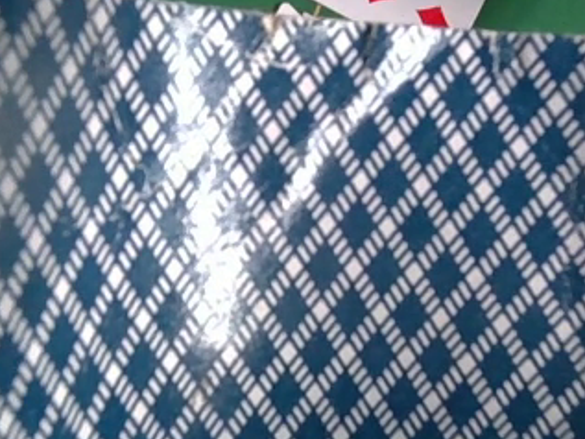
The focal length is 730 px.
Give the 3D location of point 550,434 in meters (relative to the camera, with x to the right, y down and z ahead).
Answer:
(0.019, 0.015, 0.053)

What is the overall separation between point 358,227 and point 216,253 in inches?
0.40

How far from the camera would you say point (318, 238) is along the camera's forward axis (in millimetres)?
52

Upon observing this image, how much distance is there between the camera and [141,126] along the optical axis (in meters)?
0.050

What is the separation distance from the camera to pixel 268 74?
0.164ft

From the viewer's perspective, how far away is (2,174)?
4.7 centimetres

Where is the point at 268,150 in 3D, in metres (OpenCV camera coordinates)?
(-0.002, -0.005, 0.050)

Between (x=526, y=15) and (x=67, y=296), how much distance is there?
0.955ft

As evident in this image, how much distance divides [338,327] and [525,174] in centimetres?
1.7

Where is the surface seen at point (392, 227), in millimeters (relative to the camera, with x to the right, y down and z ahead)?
(7, 1, 52)

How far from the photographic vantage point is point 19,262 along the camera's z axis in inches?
1.93

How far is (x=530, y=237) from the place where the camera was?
5.2 centimetres

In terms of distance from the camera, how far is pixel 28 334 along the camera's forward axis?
0.164ft

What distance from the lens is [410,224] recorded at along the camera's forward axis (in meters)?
0.052

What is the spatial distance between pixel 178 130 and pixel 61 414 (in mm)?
21

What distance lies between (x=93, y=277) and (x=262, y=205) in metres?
0.013

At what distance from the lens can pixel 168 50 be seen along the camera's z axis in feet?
0.163
